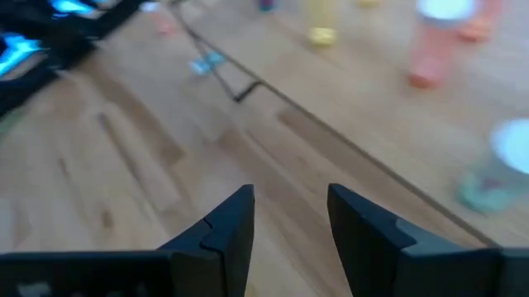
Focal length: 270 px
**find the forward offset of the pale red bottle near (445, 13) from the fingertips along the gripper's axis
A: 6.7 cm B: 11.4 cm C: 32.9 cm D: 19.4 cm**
A

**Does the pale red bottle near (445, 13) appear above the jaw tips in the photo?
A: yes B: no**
A

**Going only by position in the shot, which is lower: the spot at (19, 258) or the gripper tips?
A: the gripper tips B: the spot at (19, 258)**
B

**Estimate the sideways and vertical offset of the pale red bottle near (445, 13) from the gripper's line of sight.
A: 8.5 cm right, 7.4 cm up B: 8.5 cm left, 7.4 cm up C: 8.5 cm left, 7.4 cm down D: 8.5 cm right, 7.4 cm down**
A

